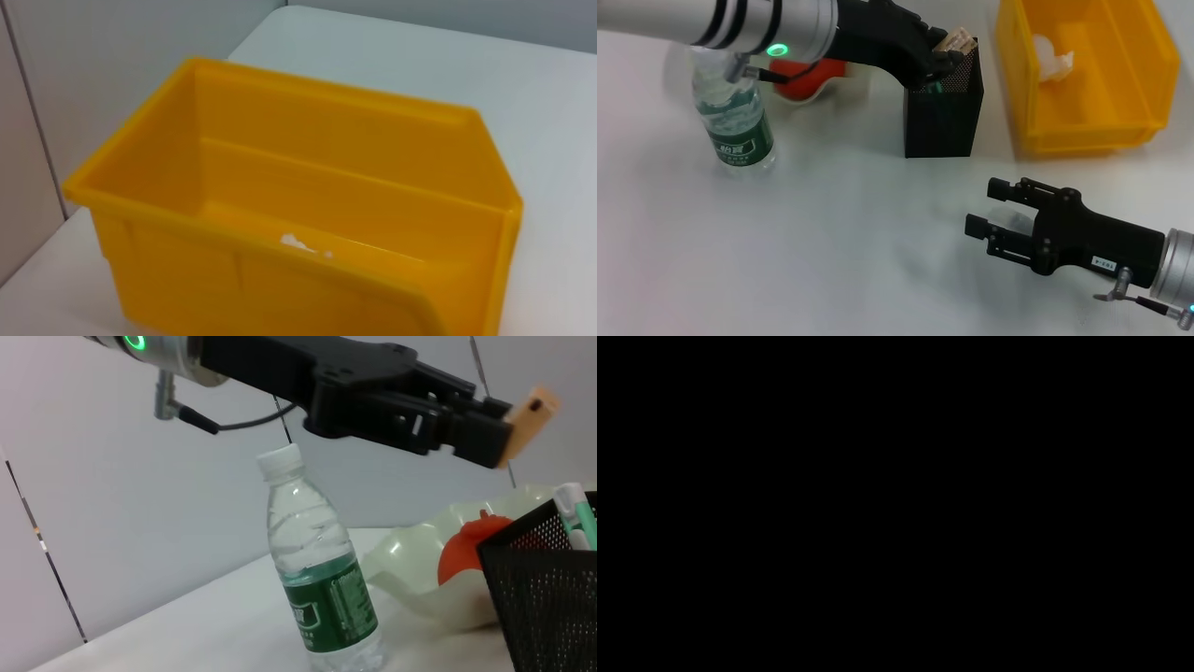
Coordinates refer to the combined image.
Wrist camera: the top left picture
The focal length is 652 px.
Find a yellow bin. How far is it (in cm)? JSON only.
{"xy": [294, 281], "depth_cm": 30.5}
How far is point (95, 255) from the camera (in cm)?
45.2
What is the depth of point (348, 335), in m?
0.315
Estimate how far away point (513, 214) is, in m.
0.385
